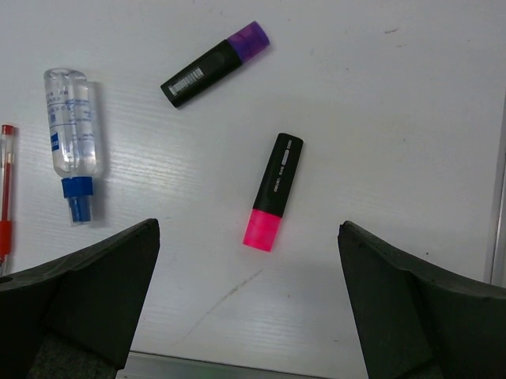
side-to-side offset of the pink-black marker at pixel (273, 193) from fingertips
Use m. right by 0.017
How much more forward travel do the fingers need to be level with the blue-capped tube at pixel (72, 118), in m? 0.123
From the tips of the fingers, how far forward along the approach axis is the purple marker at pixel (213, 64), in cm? 17.6
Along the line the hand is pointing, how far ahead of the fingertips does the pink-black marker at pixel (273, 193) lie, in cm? 8.8
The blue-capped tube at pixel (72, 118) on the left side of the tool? Yes
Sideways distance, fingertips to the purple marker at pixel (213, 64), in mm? left by 36
